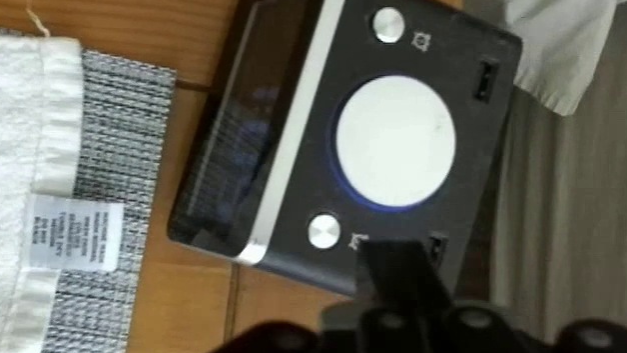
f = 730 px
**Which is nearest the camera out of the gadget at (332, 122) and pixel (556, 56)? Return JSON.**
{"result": "gadget at (332, 122)"}

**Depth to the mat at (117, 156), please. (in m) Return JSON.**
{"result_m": 0.256}

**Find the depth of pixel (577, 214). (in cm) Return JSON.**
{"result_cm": 57.7}

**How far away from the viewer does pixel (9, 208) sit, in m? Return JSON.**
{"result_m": 0.241}

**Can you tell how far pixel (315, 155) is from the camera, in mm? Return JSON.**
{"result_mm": 211}

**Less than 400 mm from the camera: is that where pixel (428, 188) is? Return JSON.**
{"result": true}

